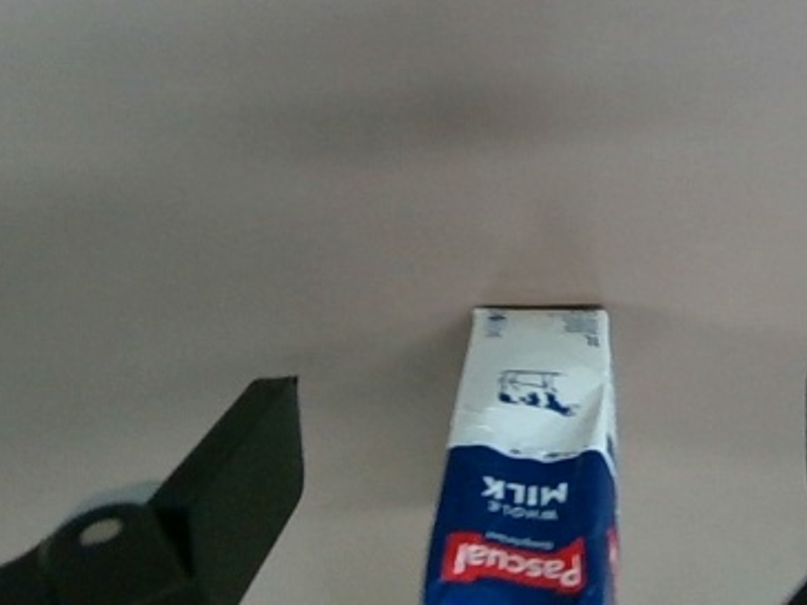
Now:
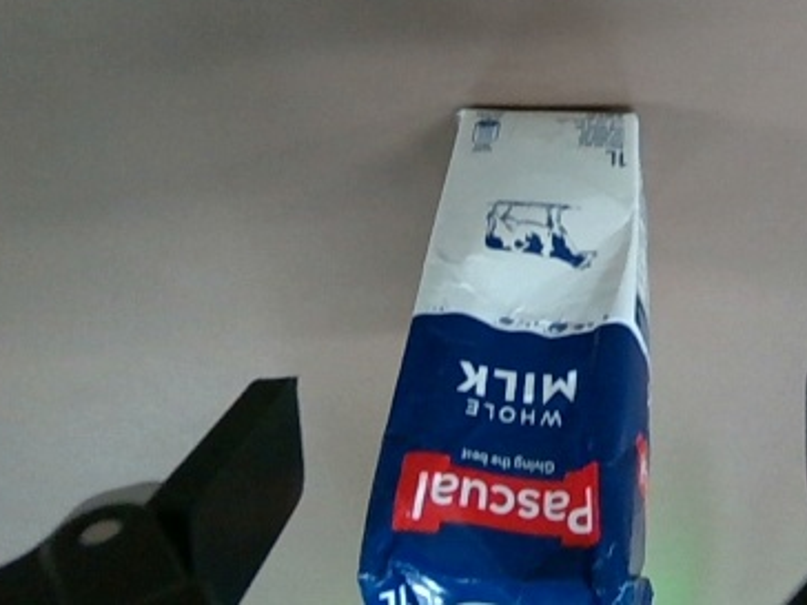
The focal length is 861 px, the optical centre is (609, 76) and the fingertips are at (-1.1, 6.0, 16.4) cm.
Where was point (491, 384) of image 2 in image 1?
[505, 492]
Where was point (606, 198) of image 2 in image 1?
[585, 367]
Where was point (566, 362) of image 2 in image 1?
[558, 477]
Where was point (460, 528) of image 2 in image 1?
[488, 580]
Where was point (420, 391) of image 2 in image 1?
[457, 495]
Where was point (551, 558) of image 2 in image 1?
[550, 600]
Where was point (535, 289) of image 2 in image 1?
[535, 430]
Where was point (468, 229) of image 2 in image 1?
[486, 389]
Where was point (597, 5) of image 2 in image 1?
[578, 229]
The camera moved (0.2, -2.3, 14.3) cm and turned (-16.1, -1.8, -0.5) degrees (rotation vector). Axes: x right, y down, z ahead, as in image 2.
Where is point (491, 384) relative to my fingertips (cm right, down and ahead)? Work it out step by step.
Same point in image 1: (505, 492)
Lens distortion: small
Corrected for the turn = (505, 492) rotated by (16.1, 1.8, 0.5) degrees = (538, 221)
Disparity in y = 221 - 384 = -163 px
Pixels from centre = 221 - 76 = 145 px
Depth = (focal length * move down - pixels from centre * move ahead) / disparity = (861 * (-2.3) - 145 * 14.3) / (-163) = (-1980.3 - 2073.5) / (-163) = -4053.8 / (-163) = 24.9 cm
Right of the camera = (x - centre x) * depth / focal length = (491 - 609) * 24.9 / 861 = -3.4 cm
Down from the camera = (y - centre y) * depth / focal length = (384 - 76) * 24.9 / 861 = 8.9 cm
Offset = (right, down, depth) - fingertips = (-3.4, 8.9, 24.9) - (-1.1, 6.0, 16.4) = (-2.3, 2.9, 8.5) cm
Would the fingertips close on that exact spot? no
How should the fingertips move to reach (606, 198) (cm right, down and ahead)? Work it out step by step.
Same point in image 1: (585, 367)
Lens distortion: small
Corrected for the turn = (585, 367) rotated by (16.1, 1.8, 0.5) degrees = (611, 115)
Disparity in y = 115 - 198 = -83 px
Pixels from centre = 115 - 76 = 39 px
Depth = (focal length * move down - pixels from centre * move ahead) / disparity = (861 * (-2.3) - 39 * 14.3) / (-83) = (-1980.3 - 557.7) / (-83) = -2538 / (-83) = 30.6 cm
Right of the camera = (x - centre x) * depth / focal length = (606 - 609) * 30.6 / 861 = -0.1 cm
Down from the camera = (y - centre y) * depth / focal length = (198 - 76) * 30.6 / 861 = 4.3 cm
Offset = (right, down, depth) - fingertips = (-0.1, 4.3, 30.6) - (-1.1, 6.0, 16.4) = (1.0, -1.7, 14.2) cm
Would the fingertips close on that exact spot? no
